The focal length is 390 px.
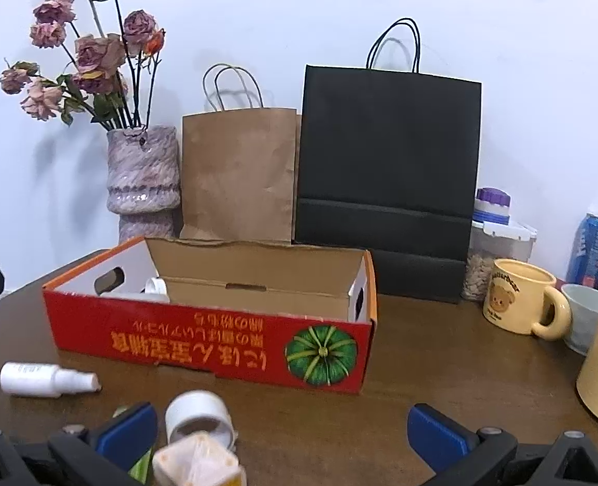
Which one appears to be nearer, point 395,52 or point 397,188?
point 397,188

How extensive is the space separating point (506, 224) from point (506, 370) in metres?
0.248

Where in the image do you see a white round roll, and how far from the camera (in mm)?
[200,415], 213 mm

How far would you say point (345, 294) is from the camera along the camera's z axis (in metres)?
0.525

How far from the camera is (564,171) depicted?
1.852 ft

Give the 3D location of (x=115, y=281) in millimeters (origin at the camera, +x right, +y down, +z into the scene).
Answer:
(-239, 43, 461)

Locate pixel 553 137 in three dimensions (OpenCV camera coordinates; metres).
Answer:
(0.444, -0.209, 0.556)

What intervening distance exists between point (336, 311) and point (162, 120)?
1.626 ft

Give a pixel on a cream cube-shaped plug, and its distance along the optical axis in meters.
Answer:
[200, 475], 0.176 meters

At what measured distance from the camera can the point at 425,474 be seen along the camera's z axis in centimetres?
22.1

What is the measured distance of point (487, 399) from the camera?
1.004 feet

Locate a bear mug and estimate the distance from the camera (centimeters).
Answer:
(522, 304), 43.7 centimeters

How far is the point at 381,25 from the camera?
0.576 meters

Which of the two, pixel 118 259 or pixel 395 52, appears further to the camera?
pixel 395 52

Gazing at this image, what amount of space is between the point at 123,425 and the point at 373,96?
20.30 inches

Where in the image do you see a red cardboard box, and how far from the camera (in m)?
(205, 340), 0.315 m

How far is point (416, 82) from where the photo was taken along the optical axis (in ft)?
1.615

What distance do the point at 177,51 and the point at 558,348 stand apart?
792 mm

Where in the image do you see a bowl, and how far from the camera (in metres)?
(586, 314), 0.374 metres

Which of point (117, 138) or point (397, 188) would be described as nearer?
point (397, 188)

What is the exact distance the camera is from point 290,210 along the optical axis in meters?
0.613

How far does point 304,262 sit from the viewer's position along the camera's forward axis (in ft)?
1.718

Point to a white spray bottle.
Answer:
(45, 380)
